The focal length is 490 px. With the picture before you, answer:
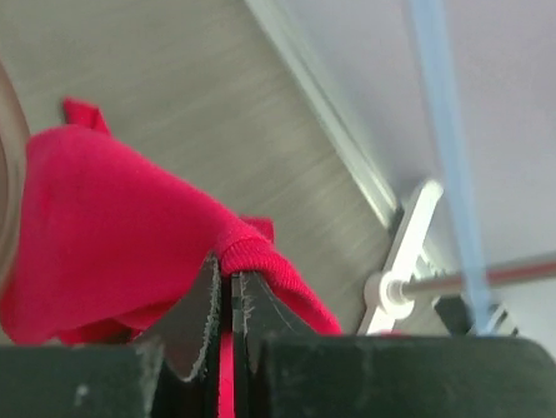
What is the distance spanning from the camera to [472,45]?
0.575 metres

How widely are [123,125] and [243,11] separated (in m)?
0.241

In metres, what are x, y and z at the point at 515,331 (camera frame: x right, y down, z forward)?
(0.342, 0.176, 0.735)

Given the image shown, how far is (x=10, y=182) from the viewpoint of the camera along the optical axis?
1.123ft

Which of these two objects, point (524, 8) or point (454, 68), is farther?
point (454, 68)

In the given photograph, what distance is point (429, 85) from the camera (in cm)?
63.7

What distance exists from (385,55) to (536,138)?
21.1 centimetres

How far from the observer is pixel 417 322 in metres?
0.644

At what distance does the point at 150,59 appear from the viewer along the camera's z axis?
0.540 metres

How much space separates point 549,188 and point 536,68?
5.70 inches

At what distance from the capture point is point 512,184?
2.059 ft

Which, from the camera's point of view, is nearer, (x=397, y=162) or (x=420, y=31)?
(x=420, y=31)

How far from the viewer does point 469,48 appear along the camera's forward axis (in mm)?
580

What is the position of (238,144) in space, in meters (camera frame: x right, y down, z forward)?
(-0.047, -0.075, 0.572)

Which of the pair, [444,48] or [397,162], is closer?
[444,48]

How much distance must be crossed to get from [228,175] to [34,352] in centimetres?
52.4

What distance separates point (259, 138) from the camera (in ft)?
1.932

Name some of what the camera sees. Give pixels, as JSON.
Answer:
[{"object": "cloth", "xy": [116, 237]}, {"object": "hanger wire", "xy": [439, 86]}]
